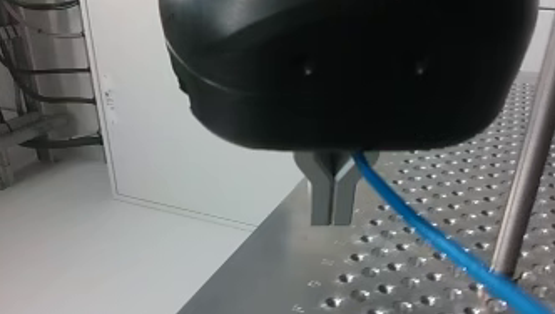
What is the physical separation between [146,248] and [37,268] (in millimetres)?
283

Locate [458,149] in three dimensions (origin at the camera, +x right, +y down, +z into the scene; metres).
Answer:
(0.146, -0.006, 0.405)

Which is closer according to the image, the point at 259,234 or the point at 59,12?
the point at 259,234

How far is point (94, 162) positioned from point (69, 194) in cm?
24.7

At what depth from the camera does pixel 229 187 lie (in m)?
1.51

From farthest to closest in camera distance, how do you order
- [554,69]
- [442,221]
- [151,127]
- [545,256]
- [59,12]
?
[59,12], [151,127], [442,221], [545,256], [554,69]

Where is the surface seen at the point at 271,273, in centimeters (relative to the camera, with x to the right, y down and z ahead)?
(-0.3, 5.9, 25.3)

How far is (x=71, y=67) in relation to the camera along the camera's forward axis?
1845 mm

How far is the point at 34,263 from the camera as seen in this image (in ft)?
4.59

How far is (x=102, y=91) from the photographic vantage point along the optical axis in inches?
61.56

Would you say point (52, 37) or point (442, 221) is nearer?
point (442, 221)

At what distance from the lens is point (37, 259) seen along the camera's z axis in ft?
4.64

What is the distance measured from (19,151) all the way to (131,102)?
26.29 inches

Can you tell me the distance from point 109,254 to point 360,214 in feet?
4.16

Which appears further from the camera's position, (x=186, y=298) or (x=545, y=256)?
(x=186, y=298)

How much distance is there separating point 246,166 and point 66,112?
2.824ft

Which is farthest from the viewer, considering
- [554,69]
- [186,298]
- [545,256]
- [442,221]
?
[186,298]

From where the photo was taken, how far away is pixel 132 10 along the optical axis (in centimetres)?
140.2

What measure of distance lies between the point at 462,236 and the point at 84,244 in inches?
54.56

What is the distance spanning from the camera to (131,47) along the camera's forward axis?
57.34 inches

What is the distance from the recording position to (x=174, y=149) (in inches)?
60.62

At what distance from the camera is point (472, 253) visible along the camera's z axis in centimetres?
27.1

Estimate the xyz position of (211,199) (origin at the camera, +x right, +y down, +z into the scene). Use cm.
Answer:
(-20.3, 13.1, 155.9)
